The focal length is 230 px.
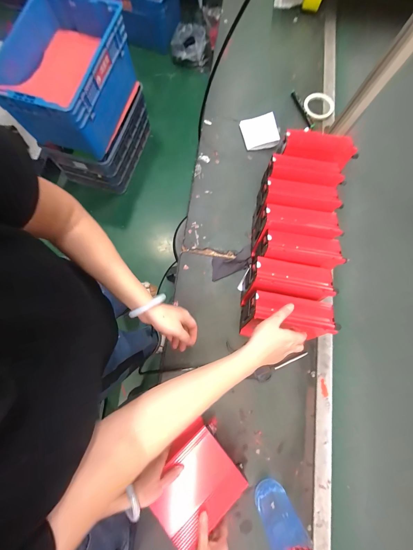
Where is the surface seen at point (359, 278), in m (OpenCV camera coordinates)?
(0.634, 0.016, 0.940)

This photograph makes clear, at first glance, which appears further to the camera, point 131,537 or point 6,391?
point 131,537

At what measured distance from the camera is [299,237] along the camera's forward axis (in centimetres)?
53.7

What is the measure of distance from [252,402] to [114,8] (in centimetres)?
147.2

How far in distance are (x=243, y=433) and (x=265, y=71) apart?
3.800 ft

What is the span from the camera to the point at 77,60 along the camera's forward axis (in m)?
1.035

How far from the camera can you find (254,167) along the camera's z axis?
692 mm

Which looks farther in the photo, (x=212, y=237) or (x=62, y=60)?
(x=62, y=60)

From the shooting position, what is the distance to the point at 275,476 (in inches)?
20.73

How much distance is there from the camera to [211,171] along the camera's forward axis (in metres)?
0.698

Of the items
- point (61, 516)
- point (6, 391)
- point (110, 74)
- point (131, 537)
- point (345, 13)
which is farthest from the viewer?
point (110, 74)

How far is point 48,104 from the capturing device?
828 millimetres

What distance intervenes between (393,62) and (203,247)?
564 millimetres

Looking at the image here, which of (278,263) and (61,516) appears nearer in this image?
(61,516)

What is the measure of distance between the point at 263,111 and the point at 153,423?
2.820 ft

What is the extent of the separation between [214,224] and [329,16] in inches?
34.75

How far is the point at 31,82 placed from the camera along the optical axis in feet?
3.558

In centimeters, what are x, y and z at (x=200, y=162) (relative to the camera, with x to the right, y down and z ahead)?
(-2.0, -35.1, 71.1)

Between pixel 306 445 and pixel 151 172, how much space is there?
1560mm

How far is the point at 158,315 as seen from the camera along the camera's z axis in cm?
41.5

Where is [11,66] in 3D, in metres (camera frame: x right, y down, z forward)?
(-0.891, -0.956, 1.039)

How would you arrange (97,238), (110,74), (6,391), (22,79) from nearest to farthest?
(6,391), (97,238), (110,74), (22,79)

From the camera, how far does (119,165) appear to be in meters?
1.291
